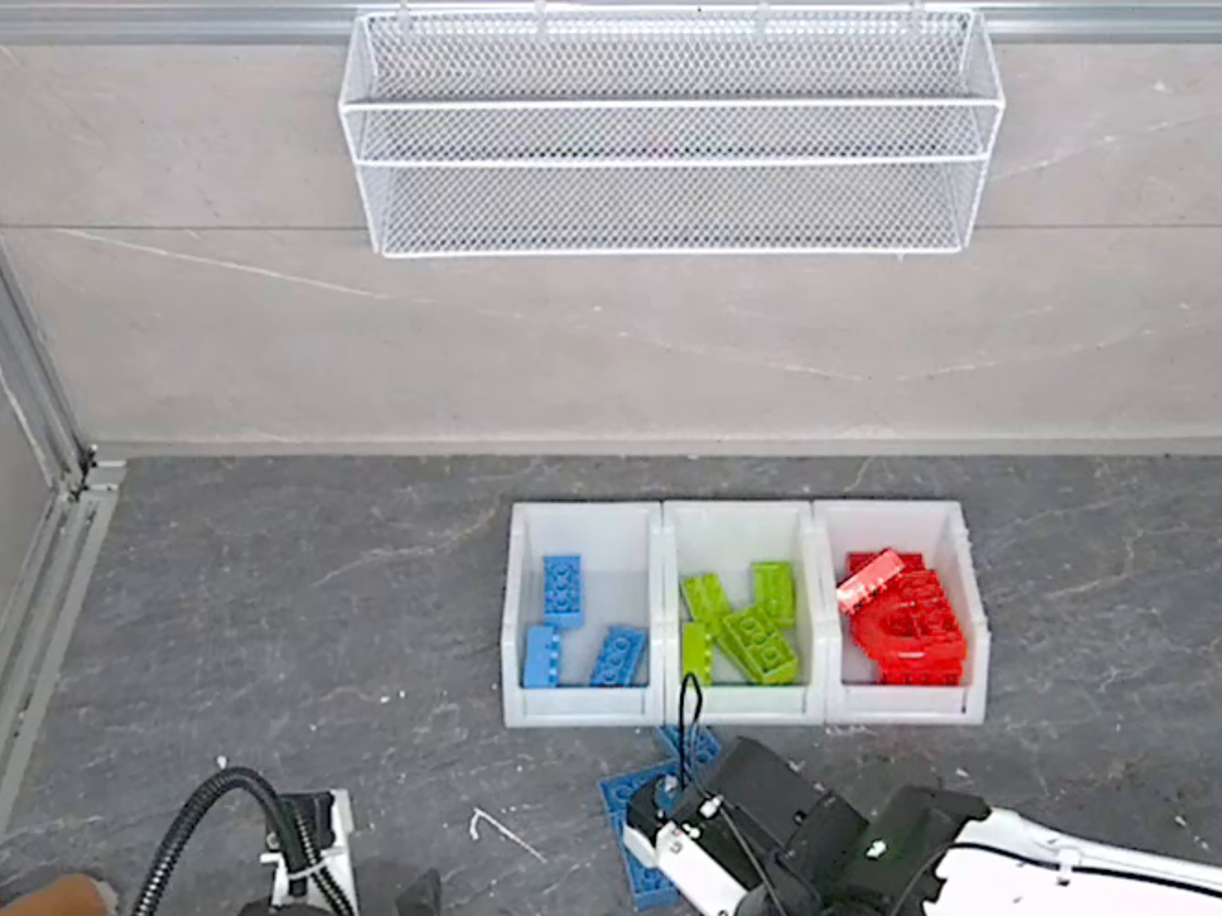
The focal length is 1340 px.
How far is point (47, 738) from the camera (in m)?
1.042
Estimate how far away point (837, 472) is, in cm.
121.7
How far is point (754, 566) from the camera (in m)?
1.138
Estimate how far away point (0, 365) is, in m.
1.154
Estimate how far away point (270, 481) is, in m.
1.214
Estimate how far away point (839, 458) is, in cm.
124.0
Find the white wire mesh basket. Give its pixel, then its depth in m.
(876, 150), 0.900 m
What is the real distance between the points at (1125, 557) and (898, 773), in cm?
31.6
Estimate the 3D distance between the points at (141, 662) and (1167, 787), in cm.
80.9
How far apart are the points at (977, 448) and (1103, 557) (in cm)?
16.3
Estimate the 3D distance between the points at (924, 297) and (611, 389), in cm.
28.9
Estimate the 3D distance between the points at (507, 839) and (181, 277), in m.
0.544
